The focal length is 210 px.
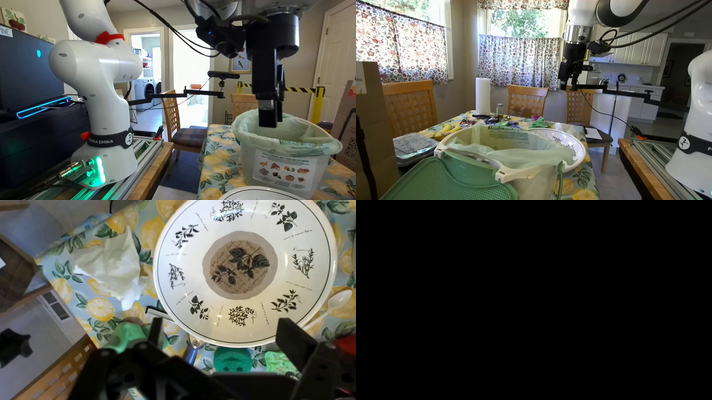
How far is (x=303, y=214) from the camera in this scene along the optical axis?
0.345 meters

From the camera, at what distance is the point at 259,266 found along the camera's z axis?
438mm

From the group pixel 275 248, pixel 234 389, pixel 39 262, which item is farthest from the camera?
pixel 39 262

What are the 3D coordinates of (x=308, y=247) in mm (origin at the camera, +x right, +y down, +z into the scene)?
(234, -93, 376)

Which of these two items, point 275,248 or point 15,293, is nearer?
point 275,248

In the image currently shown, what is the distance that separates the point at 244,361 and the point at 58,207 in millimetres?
1384

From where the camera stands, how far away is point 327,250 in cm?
35.1

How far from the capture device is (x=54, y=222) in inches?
53.48

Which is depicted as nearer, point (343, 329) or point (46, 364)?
point (343, 329)

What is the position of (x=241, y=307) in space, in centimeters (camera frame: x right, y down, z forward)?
(14.7, 1.7, 48.5)

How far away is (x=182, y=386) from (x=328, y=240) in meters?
0.378

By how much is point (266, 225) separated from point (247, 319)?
205 mm

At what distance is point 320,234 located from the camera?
1.132 ft

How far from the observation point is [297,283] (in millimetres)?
418

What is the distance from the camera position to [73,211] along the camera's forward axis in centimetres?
130.5

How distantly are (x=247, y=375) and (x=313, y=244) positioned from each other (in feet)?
1.190

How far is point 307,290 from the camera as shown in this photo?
40.7 centimetres

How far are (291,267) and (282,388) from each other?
39.1 centimetres

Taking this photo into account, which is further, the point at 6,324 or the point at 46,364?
the point at 46,364

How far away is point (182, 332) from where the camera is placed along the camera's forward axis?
0.568m

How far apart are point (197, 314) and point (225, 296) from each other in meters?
0.079

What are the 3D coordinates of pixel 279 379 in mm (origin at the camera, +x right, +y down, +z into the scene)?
(44, 35, 92)

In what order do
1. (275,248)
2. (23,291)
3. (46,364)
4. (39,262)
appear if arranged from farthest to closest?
(46,364) > (23,291) > (39,262) > (275,248)
